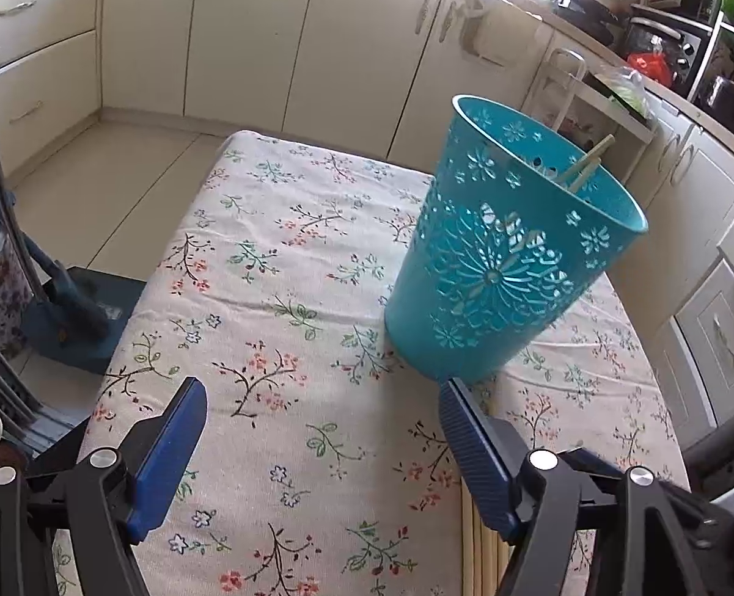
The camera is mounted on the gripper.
The z-distance from the camera to the teal perforated bin at pixel (x=506, y=267) is 17.2 centimetres.
Relative to the camera, pixel (x=154, y=545) sits at a depth of 12.6 centimetres.
The flowered desk at pixel (x=274, y=279) lies at roughly 26.5 centimetres from the camera.
The estimated depth of pixel (x=220, y=370) from the camera is 20.3 centimetres.
The range from the camera to pixel (x=175, y=346) is 20.1 centimetres.
As far as I can tell, pixel (x=592, y=377) is 30.3 centimetres from the camera.
Pixel (x=545, y=169) appears at a camera distance of 23.8 centimetres.
